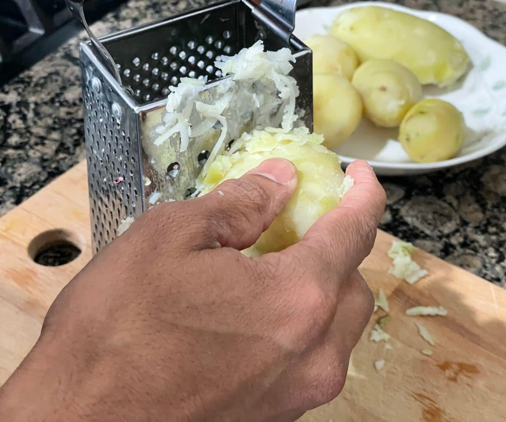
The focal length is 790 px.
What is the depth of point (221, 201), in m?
0.35
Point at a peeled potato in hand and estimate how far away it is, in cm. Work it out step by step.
Position in the image: (307, 191)
Edge pixels: (220, 155), (337, 204)
Span in pixels = √((337 − 220)² + (204 − 155)²) = 127 px
True span ≈ 6.5 cm
Depth = focal length × true span / span in pixels = 790 × 6.5 / 127 = 40.4 cm
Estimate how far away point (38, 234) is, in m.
0.53
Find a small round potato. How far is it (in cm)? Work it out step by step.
Position in the image: (335, 108)
Edge pixels: (331, 74), (339, 144)
Span in pixels = √((339 − 331)² + (144 − 74)²) = 70 px
True span ≈ 5.0 cm
Depth = focal length × true span / span in pixels = 790 × 5.0 / 70 = 56.4 cm
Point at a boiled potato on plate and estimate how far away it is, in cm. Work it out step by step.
Position in the image: (402, 42)
Edge pixels: (337, 18), (466, 67)
Span in pixels = √((466 − 337)² + (67 − 18)²) = 138 px
True span ≈ 11.2 cm
Depth = focal length × true span / span in pixels = 790 × 11.2 / 138 = 64.1 cm
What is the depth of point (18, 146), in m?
0.62
